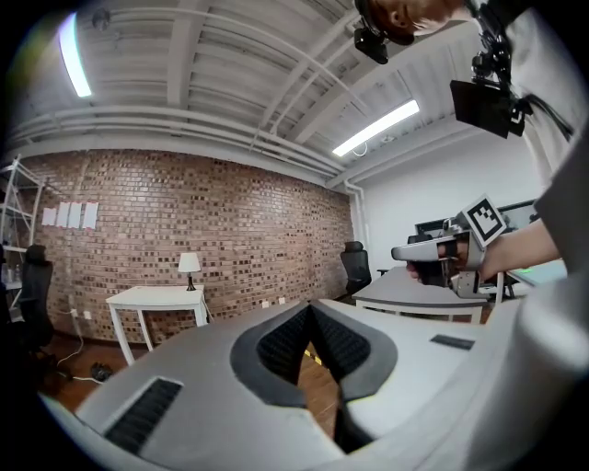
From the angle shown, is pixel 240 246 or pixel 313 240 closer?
pixel 240 246

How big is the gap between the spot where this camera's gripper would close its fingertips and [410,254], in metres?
0.18

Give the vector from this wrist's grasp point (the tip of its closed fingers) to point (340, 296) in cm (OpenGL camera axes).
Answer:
(73.0, -125.7, -244.5)

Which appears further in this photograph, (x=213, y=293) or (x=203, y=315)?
(x=213, y=293)

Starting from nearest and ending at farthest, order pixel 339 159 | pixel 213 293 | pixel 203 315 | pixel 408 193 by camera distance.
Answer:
pixel 203 315 < pixel 213 293 < pixel 408 193 < pixel 339 159

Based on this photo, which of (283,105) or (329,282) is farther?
(329,282)

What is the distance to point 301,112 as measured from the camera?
1.55 metres

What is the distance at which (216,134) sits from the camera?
50.58 inches

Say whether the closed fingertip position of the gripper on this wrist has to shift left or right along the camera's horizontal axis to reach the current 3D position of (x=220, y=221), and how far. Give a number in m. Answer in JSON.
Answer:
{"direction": "left", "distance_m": 1.005}

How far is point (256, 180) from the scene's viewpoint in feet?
6.15

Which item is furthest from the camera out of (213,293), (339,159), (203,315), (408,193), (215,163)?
(339,159)

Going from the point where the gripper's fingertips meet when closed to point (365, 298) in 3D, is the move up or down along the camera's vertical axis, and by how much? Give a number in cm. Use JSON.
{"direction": "down", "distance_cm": 38.6}

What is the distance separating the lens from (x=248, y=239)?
1701 mm

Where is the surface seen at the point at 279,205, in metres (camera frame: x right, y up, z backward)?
(-0.358, 0.389, -2.054)

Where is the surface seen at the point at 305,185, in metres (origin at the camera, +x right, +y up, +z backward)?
(0.038, 0.833, -2.431)

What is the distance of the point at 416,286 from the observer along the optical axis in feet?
2.60

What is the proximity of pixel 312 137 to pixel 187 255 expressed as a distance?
2.38 metres

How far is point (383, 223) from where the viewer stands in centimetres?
254.5

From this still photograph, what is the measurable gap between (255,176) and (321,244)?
157.7cm

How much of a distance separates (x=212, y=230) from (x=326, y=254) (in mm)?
1874

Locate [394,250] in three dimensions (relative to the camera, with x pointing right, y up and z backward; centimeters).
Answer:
(15.6, -3.3, -21.0)

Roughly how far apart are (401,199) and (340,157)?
147.3cm

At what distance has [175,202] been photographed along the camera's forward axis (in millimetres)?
1214

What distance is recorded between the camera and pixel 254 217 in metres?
1.79

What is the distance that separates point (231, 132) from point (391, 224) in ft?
9.77

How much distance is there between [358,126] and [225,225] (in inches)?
96.11

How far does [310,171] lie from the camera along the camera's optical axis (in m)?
2.55
